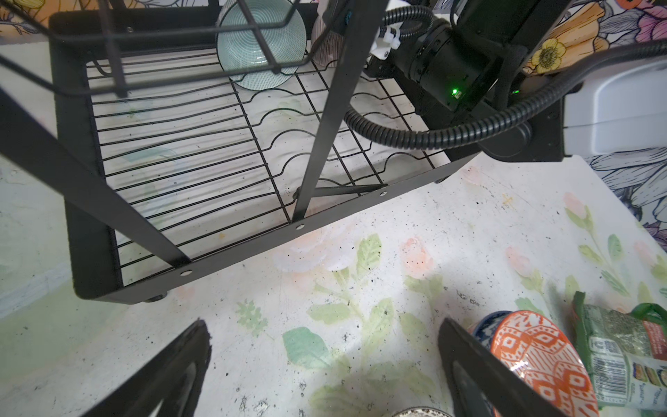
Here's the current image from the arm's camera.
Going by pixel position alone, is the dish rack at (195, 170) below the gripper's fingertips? no
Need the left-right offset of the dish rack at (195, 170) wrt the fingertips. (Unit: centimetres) 14.5 centimetres to the left
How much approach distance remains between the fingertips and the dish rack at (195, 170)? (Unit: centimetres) 19.4 centimetres
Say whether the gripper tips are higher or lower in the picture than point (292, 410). higher
